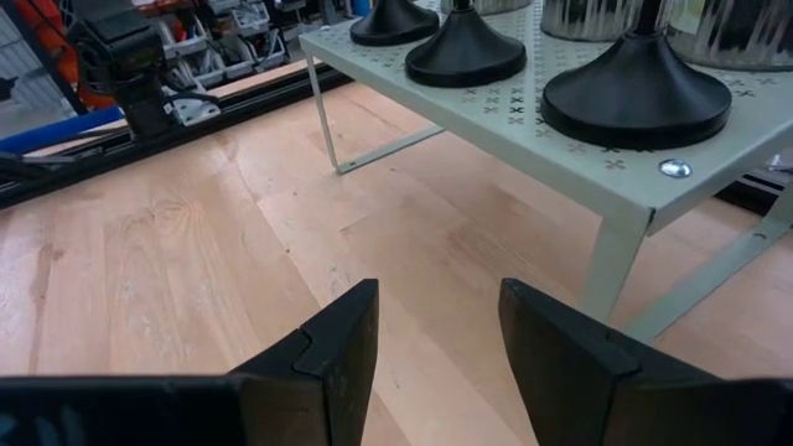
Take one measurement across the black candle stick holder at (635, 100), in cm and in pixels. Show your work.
True size: about 4.5 cm
Edges: (600, 57), (676, 147)
Size in the image = sqrt((676 - 600)^2 + (147 - 57)^2) = 118 px
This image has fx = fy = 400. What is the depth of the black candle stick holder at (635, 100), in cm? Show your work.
Distance = focal length * true size / size in the image = 400 * 4.5 / 118 = 15.3 cm
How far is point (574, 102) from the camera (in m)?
0.153
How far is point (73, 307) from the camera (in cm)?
31.8
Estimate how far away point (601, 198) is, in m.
0.131
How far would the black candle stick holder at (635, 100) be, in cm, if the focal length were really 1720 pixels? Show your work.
Distance = focal length * true size / size in the image = 1720 * 4.5 / 118 = 65.6 cm
